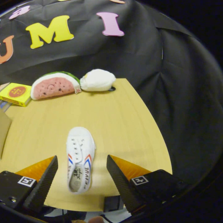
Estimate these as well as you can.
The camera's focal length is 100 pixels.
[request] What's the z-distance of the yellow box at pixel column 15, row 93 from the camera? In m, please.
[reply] Its depth is about 0.409 m.
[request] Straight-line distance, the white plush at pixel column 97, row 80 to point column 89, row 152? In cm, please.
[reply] About 38.1 cm, straight-line.
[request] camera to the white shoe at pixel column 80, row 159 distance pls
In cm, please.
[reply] 21.1 cm.
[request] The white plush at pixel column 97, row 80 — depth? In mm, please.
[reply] Looks like 475 mm.
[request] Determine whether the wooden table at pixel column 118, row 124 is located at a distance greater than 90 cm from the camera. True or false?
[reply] false
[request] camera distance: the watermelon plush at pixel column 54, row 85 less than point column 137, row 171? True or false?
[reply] false
